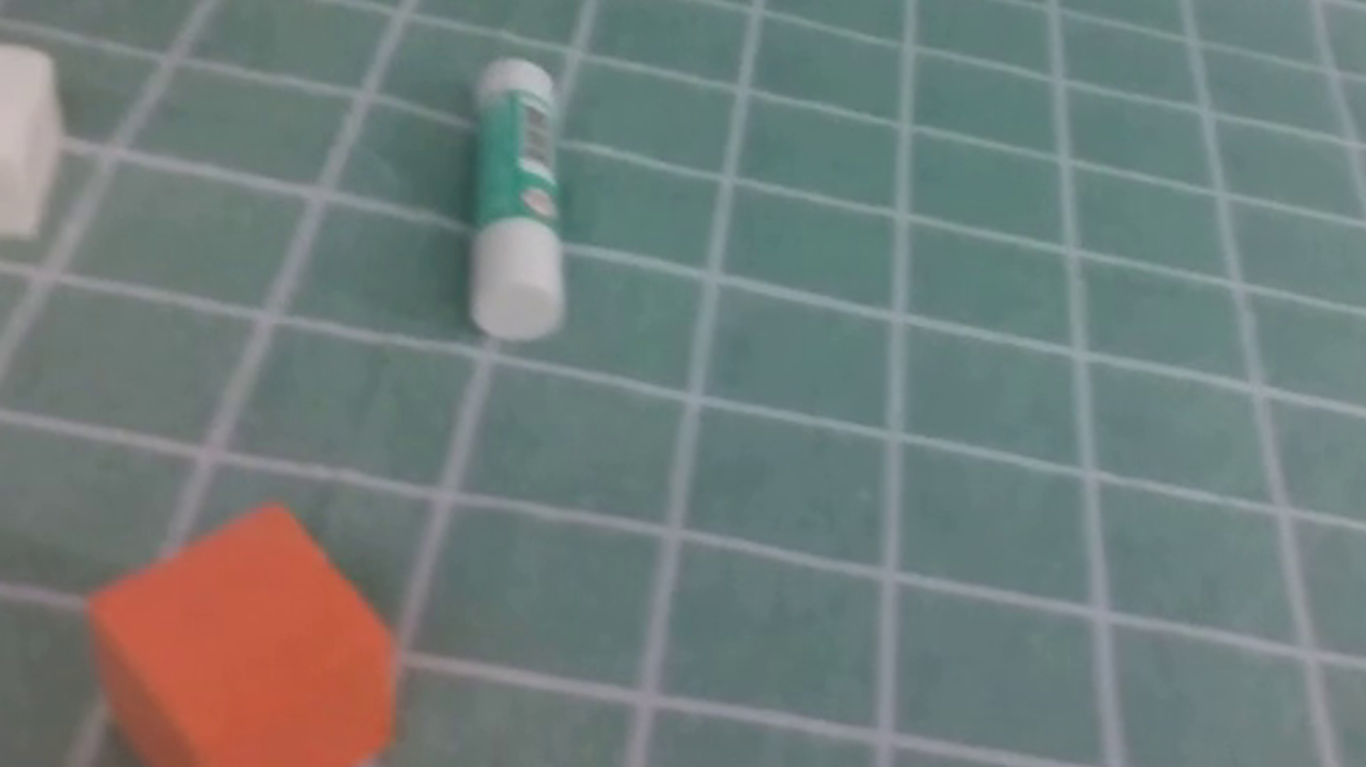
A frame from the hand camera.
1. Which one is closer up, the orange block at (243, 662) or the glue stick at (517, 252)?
The orange block.
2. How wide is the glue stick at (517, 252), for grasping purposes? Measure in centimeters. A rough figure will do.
2cm.
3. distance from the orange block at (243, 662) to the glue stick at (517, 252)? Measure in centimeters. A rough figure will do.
13cm.
